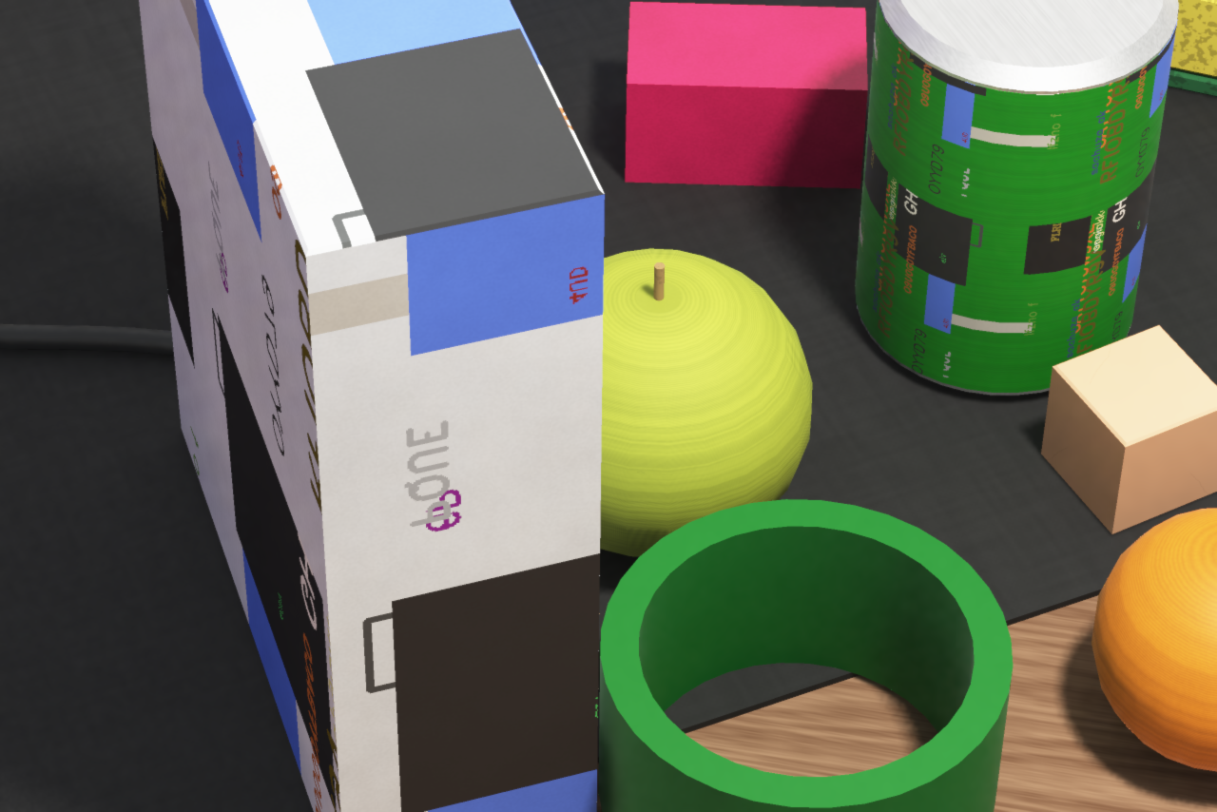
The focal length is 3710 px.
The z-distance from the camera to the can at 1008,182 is 91.1 centimeters.
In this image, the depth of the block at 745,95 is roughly 100.4 centimeters.
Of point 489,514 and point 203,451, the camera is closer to point 489,514.
